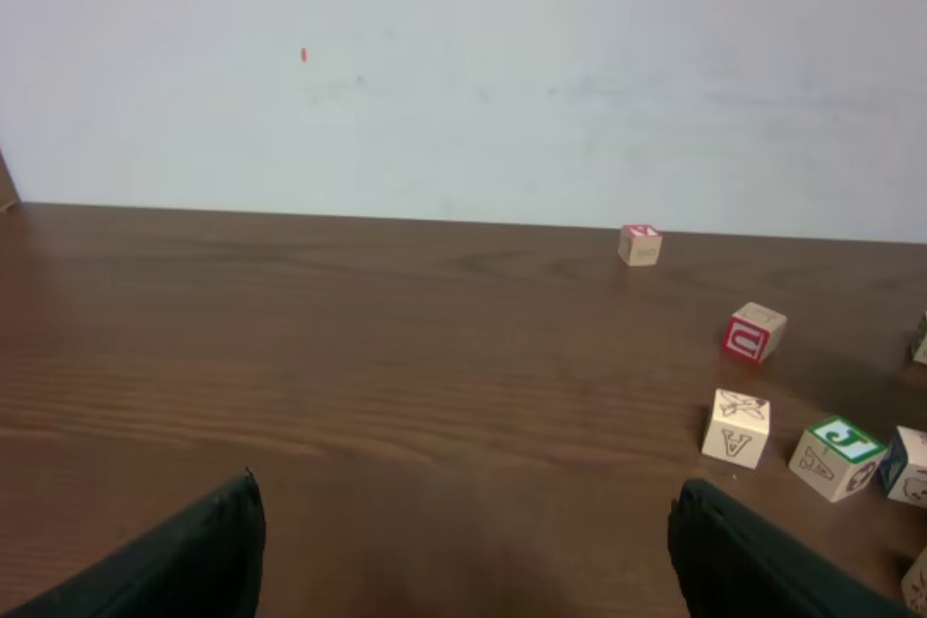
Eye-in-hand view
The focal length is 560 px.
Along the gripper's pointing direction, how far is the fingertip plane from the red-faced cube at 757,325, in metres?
0.275 m.
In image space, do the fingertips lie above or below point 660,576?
Above.
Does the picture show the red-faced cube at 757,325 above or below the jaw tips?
Above.
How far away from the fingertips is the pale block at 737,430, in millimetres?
263 mm.
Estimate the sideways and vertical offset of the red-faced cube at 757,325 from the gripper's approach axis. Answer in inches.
Right: 8.0 in, down: 4.3 in.
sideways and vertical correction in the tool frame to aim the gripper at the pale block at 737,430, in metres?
Right: 0.149 m, down: 0.124 m.
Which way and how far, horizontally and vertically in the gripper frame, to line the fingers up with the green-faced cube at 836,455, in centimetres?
Right: 19.4 cm, down: 12.5 cm.
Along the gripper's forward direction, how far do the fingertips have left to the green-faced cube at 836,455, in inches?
6.2 in.
